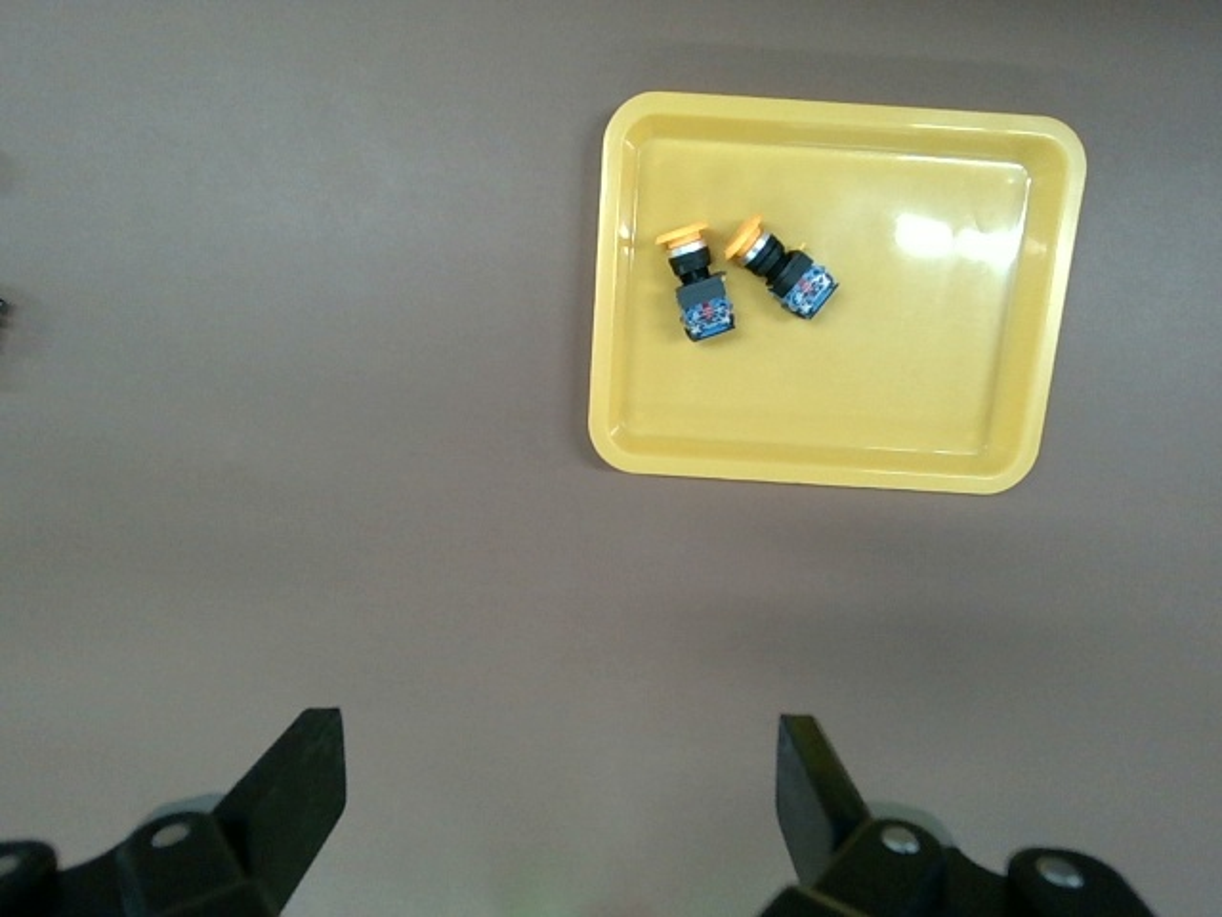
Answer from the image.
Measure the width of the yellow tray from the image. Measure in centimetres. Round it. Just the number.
34

